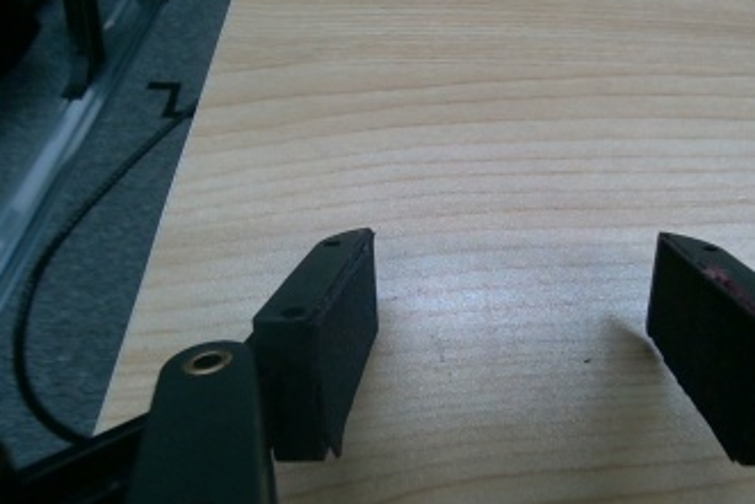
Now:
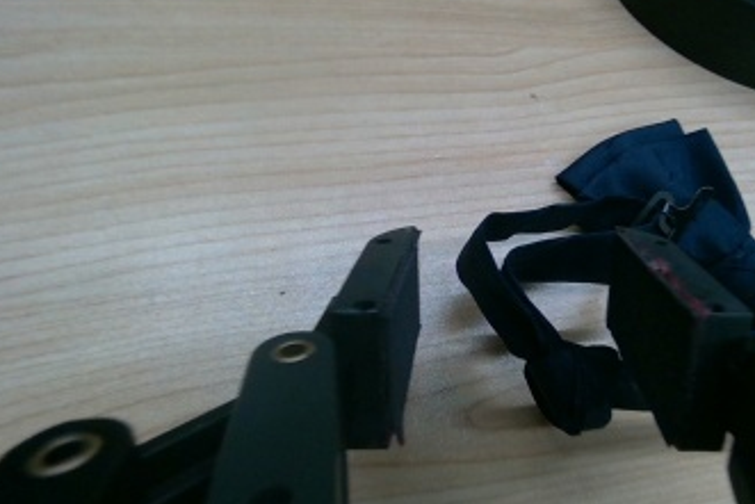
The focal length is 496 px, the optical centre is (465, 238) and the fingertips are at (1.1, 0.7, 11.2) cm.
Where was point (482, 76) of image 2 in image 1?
out of view
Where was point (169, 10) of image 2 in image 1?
[421, 18]
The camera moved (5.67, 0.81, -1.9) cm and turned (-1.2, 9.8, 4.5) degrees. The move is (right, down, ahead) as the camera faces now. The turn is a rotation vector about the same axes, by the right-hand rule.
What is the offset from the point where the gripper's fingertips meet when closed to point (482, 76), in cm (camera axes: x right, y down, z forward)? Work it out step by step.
Match in image 1: out of view, so can't triangulate
Estimated depth ≈ 17.9 cm
Right of the camera = (x - centre x) · depth / focal length = (482 - 465) · 17.9 / 496 = 0.6 cm
Down from the camera = (y - centre y) · depth / focal length = (76 - 238) · 17.9 / 496 = -5.8 cm
From the fingertips = (right, down, depth) - fingertips = (0.6, -5.8, 17.9) - (1.1, 0.7, 11.2) = (-0.5, -6.5, 6.7) cm
Is that point where the fingertips would close? no
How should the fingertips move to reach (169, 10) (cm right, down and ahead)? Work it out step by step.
Match in image 1: (421, 18)
Lens distortion: small
Corrected for the turn = (421, 18) rotated by (1.2, -9.8, -4.5) degrees = (314, 5)
Shift in x = 314 - 169 = 145 px
Pixels from centre = 314 - 465 = -151 px
Depth = (focal length · move right - pixels from centre · move ahead) / shift = (496 · 5.67 - (-151) · (-1.9)) / 145 = (2812.32 - 286.9) / 145 = 2525.42 / 145 = 17.4 cm
Right of the camera ≈ -10.5 cm
Down from the camera ≈ -8.1 cm
From the fingertips = (right, down, depth) - fingertips = (-10.5, -8.1, 17.4) - (1.1, 0.7, 11.2) = (-11.6, -8.8, 6.2) cm
Is that point where the fingertips would close? no
